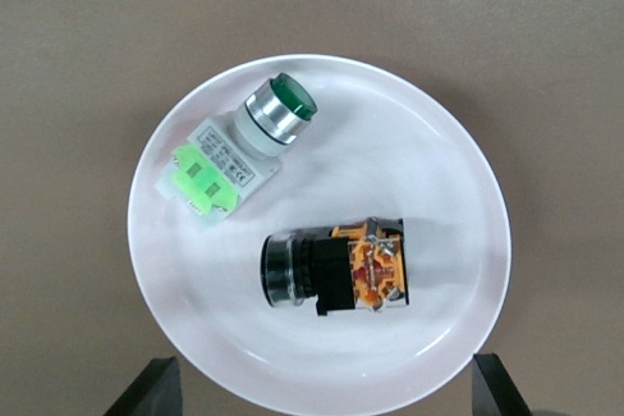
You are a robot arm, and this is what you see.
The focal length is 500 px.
With respect to the gripper tips, the lateral displacement of the plate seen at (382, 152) is 2.3 centimetres right.
The gripper's remaining advance to be level with the plate is 7.7 centimetres.
In the gripper's frame, the plate sits relative to its pointing line, up or down, at 6.6 centimetres up.
